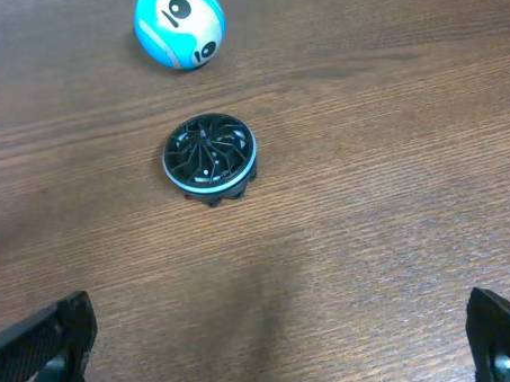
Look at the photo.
Input: How wide does the hand have to open to take the black round disc toy?
Output: It's about 5.3 centimetres across.
Input: How far into the scene is the black round disc toy, counting from the camera?
Output: About 19.8 centimetres.
